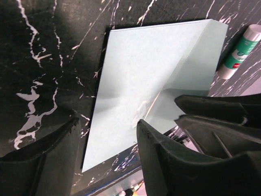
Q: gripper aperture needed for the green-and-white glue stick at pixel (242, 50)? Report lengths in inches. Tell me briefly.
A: Around 0.8 inches across.
